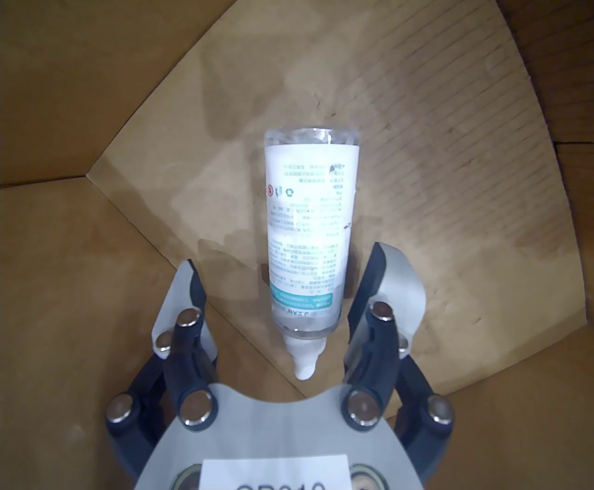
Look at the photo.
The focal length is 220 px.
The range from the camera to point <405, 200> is 4.8 in.
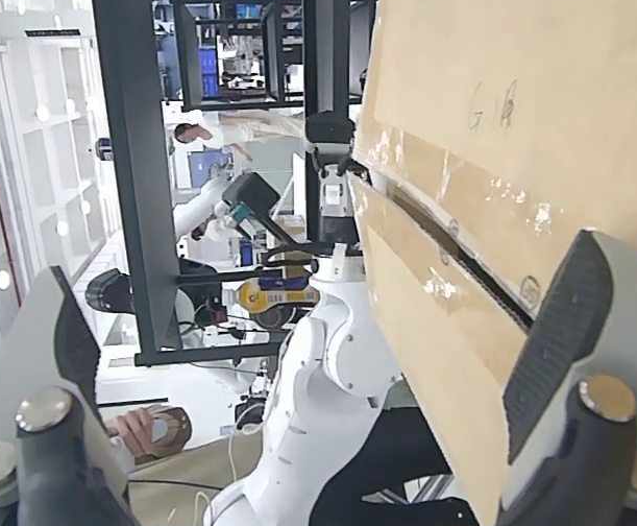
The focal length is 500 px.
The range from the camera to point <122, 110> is 27.3 in.
